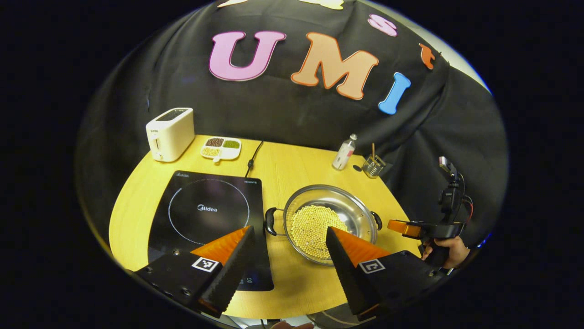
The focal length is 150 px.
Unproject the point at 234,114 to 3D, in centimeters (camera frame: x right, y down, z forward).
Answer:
(-23.9, -24.4, 53.0)

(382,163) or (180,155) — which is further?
(382,163)

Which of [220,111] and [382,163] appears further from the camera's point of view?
[382,163]

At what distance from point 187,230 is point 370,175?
727 millimetres

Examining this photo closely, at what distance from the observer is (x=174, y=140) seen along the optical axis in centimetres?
35.4

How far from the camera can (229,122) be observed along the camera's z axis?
1.819 feet

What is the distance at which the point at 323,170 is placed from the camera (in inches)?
23.19

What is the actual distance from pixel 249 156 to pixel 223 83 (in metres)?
0.350

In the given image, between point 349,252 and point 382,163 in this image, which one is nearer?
point 349,252

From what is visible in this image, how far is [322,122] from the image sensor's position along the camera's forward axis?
619 mm

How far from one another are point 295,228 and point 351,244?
219mm

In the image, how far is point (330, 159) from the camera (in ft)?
2.208

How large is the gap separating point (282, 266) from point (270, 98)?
605 mm

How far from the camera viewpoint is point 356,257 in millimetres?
81

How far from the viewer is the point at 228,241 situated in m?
0.105

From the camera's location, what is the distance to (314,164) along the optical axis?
1.992 feet

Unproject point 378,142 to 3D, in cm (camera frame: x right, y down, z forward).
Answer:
(49.5, -15.6, 73.6)
